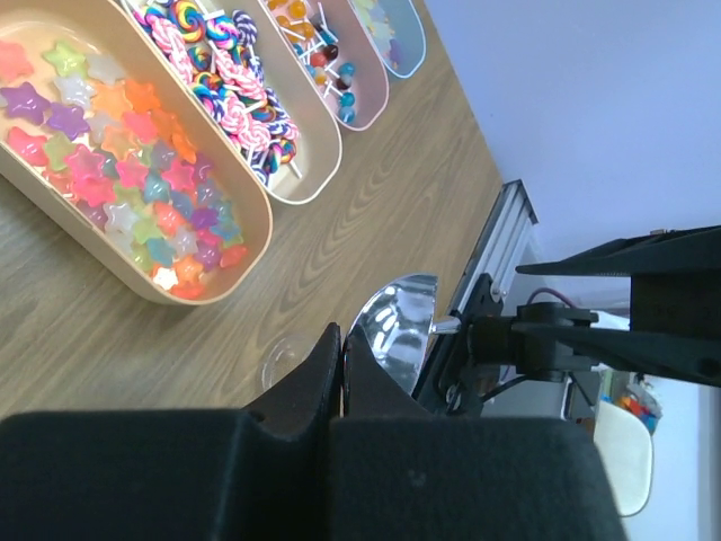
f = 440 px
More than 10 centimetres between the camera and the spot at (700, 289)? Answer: yep
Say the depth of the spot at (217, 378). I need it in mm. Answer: about 317 millimetres
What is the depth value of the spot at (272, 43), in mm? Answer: about 335 millimetres
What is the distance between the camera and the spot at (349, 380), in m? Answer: about 0.093 metres
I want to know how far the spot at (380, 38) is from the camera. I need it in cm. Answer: about 47.1 centimetres
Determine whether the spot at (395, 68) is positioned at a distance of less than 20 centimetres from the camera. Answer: nope
